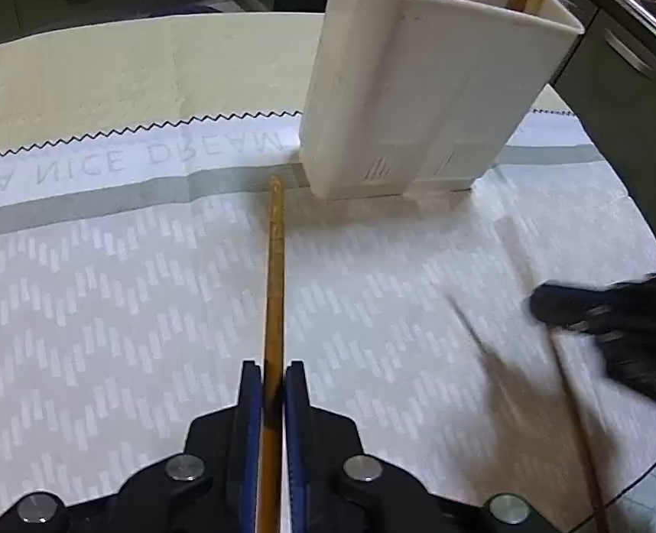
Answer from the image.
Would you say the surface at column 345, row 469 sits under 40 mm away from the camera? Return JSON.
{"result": false}

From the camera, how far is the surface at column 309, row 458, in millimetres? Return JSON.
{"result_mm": 85}

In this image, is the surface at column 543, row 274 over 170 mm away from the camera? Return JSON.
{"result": true}

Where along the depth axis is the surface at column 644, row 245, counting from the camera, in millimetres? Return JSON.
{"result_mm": 384}

